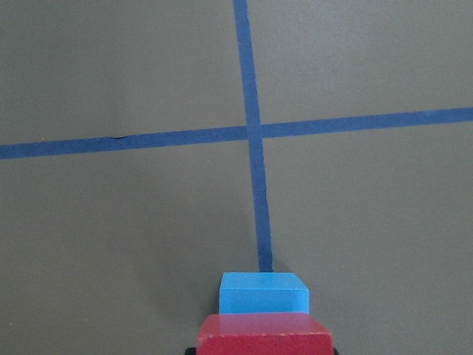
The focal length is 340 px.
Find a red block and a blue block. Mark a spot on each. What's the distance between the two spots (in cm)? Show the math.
Red block: pixel (264, 333), depth ≈ 13.7 cm
Blue block: pixel (264, 292), depth ≈ 18.6 cm
Offset in the image plane ≈ 0.4 cm
Depth offset = 18.6 - 13.7 = 4.9 cm
Distance = sqrt(offset in the image plane^2 + depth offset^2) = sqrt(0.4^2 + 4.9^2) = 4.9 cm
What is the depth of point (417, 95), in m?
0.25
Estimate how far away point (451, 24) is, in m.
0.25
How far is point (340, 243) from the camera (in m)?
0.24
